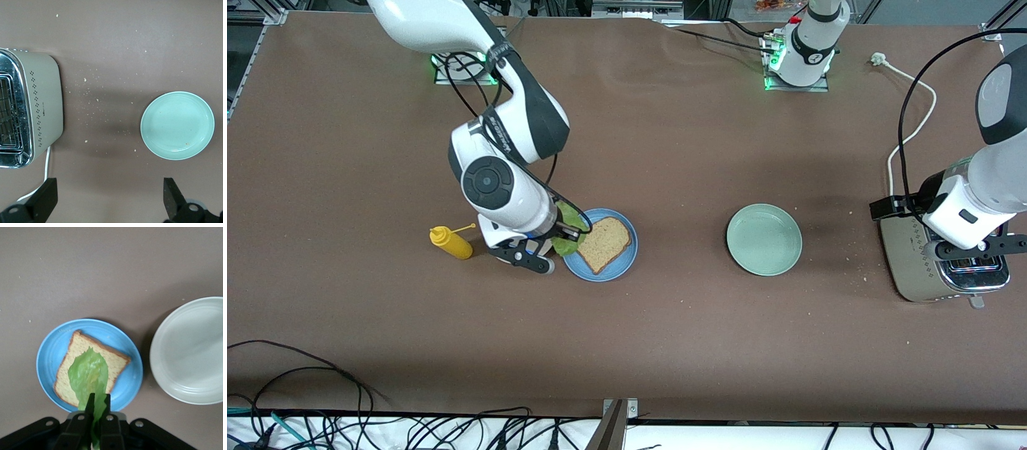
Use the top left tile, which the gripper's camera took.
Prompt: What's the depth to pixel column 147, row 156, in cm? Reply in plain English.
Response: From the lens, pixel column 147, row 156 is about 54.0 cm away.

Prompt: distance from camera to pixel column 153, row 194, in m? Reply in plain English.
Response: From the lens, pixel column 153, row 194 is about 0.572 m away.

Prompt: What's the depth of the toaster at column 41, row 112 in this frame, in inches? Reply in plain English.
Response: The distance from the camera to the toaster at column 41, row 112 is 16.0 in.

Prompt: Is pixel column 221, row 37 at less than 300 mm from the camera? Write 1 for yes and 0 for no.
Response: 0

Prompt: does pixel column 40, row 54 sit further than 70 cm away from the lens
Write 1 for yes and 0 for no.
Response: 0

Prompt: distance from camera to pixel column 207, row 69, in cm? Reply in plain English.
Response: The estimated depth of pixel column 207, row 69 from the camera is 45.4 cm.

